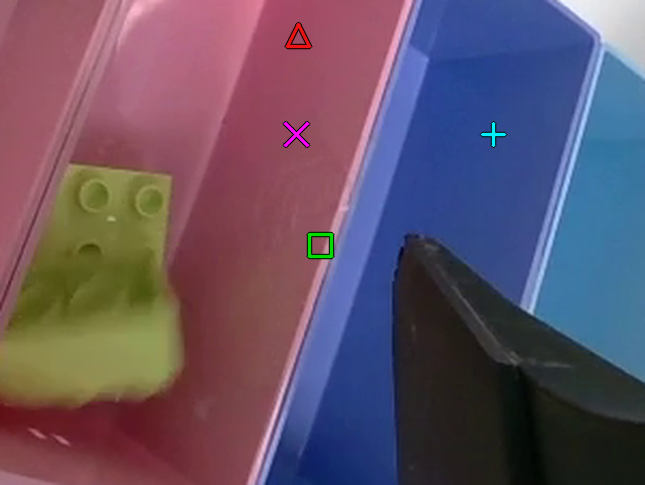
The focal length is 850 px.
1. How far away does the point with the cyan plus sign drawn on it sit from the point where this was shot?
28.6 cm, roughly.
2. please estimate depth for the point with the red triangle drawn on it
Roughly 25.0 cm.
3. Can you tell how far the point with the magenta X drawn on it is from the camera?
I'd say 23.3 cm.
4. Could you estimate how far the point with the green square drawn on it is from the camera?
21.0 cm or so.
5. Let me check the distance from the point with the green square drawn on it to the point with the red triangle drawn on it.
The distance is about 7.4 cm.
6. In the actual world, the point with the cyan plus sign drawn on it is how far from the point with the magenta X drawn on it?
I get 8.2 cm.
